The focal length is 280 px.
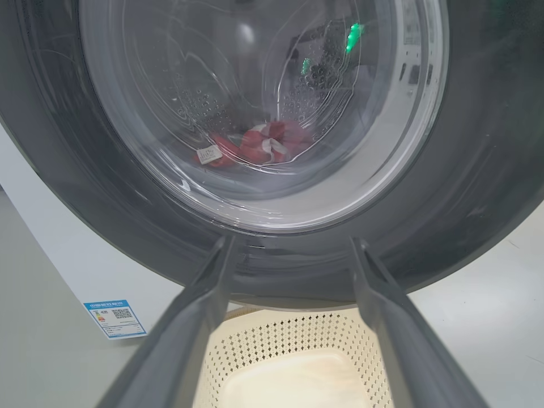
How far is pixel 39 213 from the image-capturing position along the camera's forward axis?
332 millimetres

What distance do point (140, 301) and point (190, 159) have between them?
0.25 metres

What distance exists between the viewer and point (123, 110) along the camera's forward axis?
28.5 centimetres

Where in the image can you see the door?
[501,141]

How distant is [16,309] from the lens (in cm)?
57.9

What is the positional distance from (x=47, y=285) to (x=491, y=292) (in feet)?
3.24

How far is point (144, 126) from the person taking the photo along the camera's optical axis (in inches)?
11.93

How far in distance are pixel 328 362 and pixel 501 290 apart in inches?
17.99

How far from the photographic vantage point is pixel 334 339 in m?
0.47

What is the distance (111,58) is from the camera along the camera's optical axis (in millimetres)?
260

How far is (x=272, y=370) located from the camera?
47.0 centimetres

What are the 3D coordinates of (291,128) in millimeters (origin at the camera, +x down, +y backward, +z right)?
(-103, -377, 28)

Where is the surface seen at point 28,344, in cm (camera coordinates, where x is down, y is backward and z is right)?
(25.6, -52.3, -44.4)

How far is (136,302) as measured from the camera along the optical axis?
1.471 feet

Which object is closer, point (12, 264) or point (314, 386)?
point (314, 386)

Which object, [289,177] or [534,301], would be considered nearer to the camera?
[289,177]

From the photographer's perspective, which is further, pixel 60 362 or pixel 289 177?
pixel 60 362

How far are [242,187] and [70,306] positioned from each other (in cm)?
49.6
